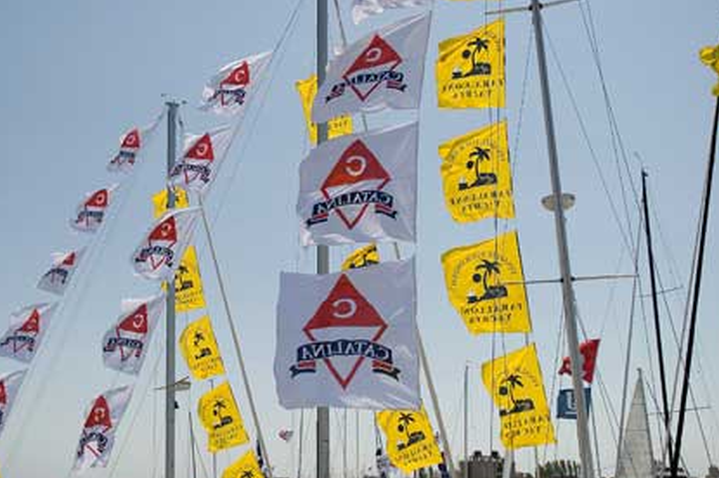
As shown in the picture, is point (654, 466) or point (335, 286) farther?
point (654, 466)

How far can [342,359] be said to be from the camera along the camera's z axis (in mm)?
12578

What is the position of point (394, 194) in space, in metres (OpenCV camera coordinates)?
(0.54, -0.71, 13.25)

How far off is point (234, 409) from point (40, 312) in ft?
21.5

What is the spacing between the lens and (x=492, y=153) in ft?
59.0

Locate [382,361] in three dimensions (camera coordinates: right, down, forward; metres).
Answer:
(0.33, 1.82, 12.54)

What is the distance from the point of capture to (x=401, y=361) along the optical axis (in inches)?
494

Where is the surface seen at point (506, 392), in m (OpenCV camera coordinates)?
(4.02, 4.19, 23.22)

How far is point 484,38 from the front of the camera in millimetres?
16074

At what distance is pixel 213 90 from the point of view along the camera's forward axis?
2200cm

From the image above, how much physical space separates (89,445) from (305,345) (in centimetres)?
1445

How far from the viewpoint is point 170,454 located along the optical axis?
27747 mm

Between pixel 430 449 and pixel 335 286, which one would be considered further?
pixel 430 449

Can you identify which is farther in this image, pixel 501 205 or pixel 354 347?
pixel 501 205

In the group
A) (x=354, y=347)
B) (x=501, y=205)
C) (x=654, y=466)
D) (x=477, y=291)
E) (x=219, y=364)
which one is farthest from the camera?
(x=654, y=466)

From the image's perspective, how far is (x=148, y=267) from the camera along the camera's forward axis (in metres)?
20.8

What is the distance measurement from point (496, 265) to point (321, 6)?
762cm

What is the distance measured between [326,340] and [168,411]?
16.9 m

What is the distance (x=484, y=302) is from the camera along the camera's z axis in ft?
69.4

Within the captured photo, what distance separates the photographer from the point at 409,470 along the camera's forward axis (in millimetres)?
29664

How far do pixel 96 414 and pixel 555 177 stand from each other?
16160 millimetres

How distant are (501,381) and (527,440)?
169cm

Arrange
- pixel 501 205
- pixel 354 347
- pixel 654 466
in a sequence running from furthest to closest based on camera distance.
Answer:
pixel 654 466, pixel 501 205, pixel 354 347
